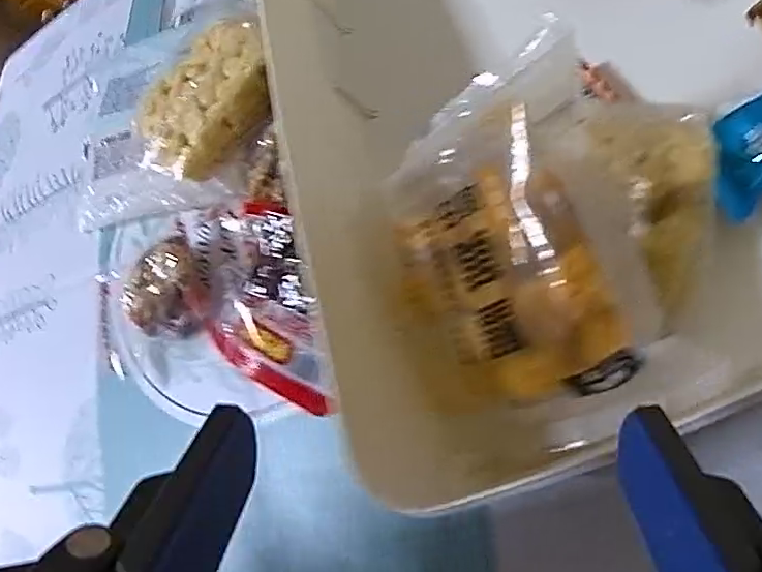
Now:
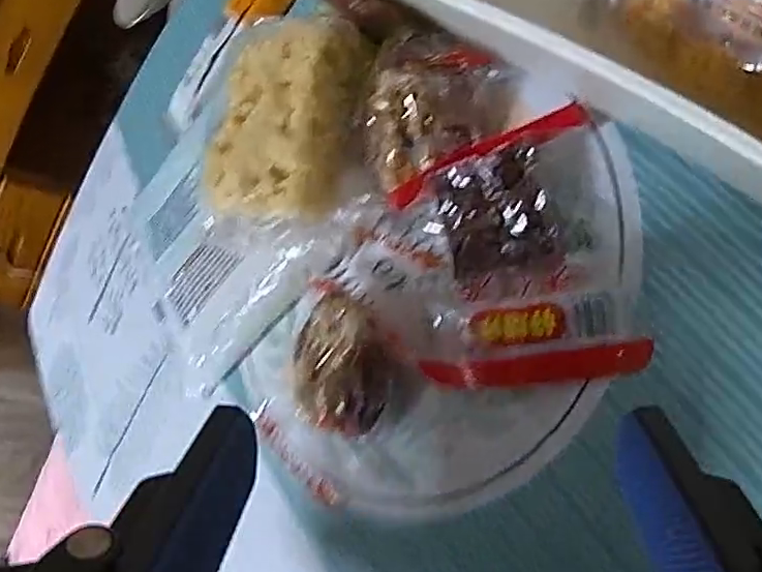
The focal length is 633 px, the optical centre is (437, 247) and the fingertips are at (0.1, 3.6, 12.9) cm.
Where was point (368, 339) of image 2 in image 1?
[181, 289]
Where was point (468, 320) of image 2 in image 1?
[243, 315]
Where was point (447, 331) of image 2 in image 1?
[229, 312]
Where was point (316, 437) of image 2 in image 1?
[127, 318]
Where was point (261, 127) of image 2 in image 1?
[191, 98]
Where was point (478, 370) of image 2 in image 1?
[231, 348]
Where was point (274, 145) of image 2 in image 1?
[192, 117]
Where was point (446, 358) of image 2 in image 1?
[221, 326]
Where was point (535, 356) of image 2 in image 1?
[263, 365]
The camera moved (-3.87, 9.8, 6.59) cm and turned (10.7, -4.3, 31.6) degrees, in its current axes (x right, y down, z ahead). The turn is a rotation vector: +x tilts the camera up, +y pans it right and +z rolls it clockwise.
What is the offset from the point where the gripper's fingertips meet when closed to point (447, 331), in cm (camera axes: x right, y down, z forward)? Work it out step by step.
In image 1: (229, 312)
Lens distortion: small
With the camera's turn undone = (229, 312) rotated by (-10.7, 4.3, -31.6) degrees = (368, 519)
Shift in y = 519 − 331 = 188 px
Pixels from centre = 519 − 247 = 272 px
Depth = (focal length × move down − pixels from centre × move ahead) / shift = (633 × 9.8 − 272 × 6.59) / 188 = (6203.4 − 1792.48) / 188 = 4410.92 / 188 = 23.5 cm
Right of the camera = (x − centre x) × depth / focal length = (447 − 437) × 23.5 / 633 = 0.4 cm
Down from the camera = (y − centre y) × depth / focal length = (331 − 247) × 23.5 / 633 = 3.1 cm
From the fingertips = (right, down, depth) − fingertips = (0.4, 3.1, 23.5) − (0.1, 3.6, 12.9) = (0.3, -0.5, 10.6) cm
Between the fingers? no
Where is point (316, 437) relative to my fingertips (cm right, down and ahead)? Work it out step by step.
In image 1: (127, 318)
Lens distortion: too large to triangulate
Depth by eye ≈ 26.8 cm
Right of the camera ≈ -5.3 cm
Down from the camera ≈ 8.4 cm
From the fingertips = (right, down, depth) − fingertips = (-5.3, 8.4, 26.8) − (0.1, 3.6, 12.9) = (-5.4, 4.8, 13.9) cm
Between the fingers? no
